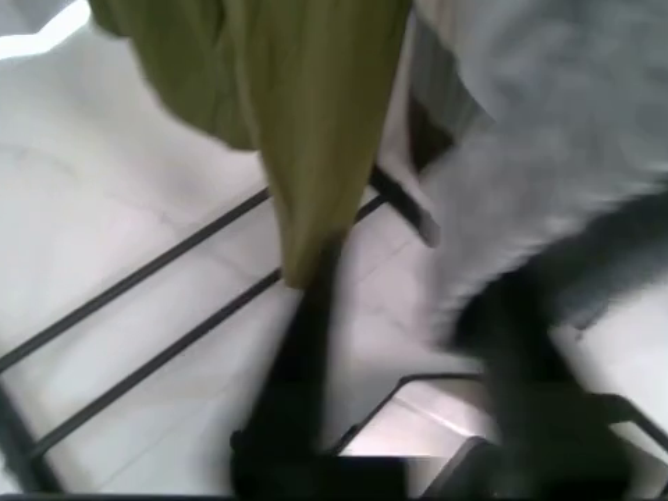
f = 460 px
Comparing how far point (77,107) and point (658,362) are from the camera, the farther is point (77,107).
Measured point to point, point (423,61) and point (145,354) are 0.630 m apart.
Relative to the camera, point (663,355) sits at a depth of 0.786 m.
In this photo, of point (457,458) and point (183,340), the one closer to the camera is point (457,458).
The estimated depth of point (145,354) from the camera is 0.737 m.
